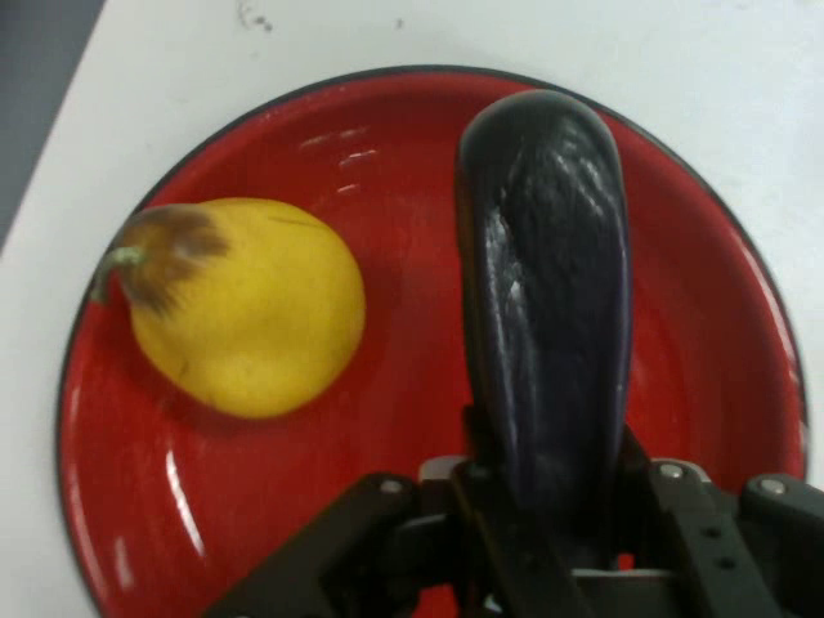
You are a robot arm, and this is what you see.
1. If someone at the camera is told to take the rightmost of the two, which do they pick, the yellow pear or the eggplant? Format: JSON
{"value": "the eggplant"}
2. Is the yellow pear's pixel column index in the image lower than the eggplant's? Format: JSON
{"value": "yes"}
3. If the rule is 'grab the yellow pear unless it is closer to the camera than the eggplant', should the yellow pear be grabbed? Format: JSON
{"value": "yes"}
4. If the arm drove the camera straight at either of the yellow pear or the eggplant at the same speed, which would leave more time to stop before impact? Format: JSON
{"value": "the yellow pear"}
